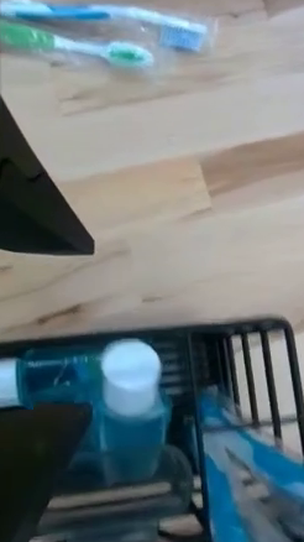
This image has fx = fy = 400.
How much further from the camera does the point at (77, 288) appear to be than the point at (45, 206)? The gap is 166 millimetres.
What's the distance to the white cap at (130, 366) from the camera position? The white cap at (130, 366) sits about 152 millimetres away.
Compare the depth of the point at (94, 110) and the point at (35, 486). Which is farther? That's the point at (94, 110).
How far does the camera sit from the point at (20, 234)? The depth is 82 millimetres.
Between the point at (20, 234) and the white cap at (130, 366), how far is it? Around 85 millimetres.
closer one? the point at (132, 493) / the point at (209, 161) The closer one is the point at (132, 493).
